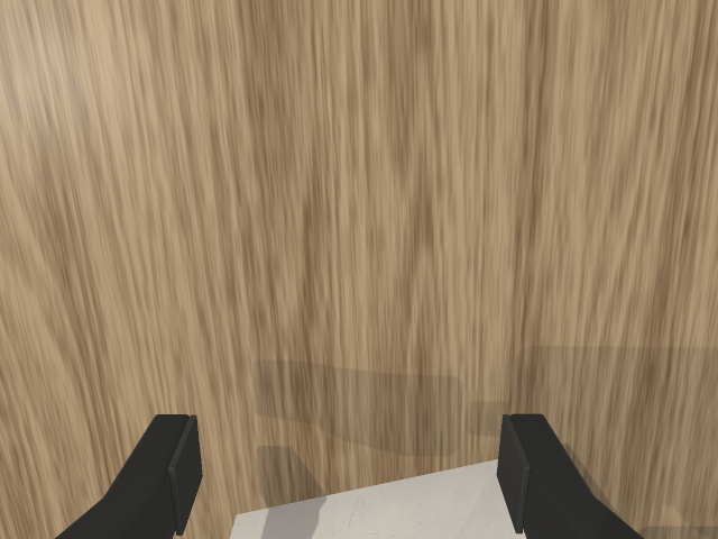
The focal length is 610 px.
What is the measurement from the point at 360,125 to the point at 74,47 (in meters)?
0.072

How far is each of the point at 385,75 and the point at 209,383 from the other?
9.9 cm

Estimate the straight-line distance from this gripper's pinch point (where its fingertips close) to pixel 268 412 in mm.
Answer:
40

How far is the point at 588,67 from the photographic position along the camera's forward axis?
0.487 ft

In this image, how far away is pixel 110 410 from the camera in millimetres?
182

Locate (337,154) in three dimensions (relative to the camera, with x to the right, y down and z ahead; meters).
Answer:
(-0.006, -0.029, 0.156)

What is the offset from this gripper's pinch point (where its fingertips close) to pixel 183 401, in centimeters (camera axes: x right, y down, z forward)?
(-5.0, -0.4, 3.1)

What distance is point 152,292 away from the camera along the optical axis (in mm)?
169

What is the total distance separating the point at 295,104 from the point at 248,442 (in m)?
0.101

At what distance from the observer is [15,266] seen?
0.167 m

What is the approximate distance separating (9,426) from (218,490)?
0.065m

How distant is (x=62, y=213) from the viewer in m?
0.162

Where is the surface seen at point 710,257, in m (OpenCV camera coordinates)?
(0.094, -0.003, 0.164)

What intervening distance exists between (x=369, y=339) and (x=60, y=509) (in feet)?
0.377

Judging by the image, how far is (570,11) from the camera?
0.144 meters

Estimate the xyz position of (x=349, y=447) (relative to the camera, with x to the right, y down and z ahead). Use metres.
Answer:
(-0.003, 0.054, 0.186)

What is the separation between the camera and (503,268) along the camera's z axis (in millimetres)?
166

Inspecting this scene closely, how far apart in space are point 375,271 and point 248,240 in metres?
0.035

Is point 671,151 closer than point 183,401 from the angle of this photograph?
Yes

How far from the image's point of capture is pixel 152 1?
0.145m

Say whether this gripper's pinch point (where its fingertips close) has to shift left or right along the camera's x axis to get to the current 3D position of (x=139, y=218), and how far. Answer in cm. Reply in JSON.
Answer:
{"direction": "left", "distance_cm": 5.6}

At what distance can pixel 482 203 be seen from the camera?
160 millimetres
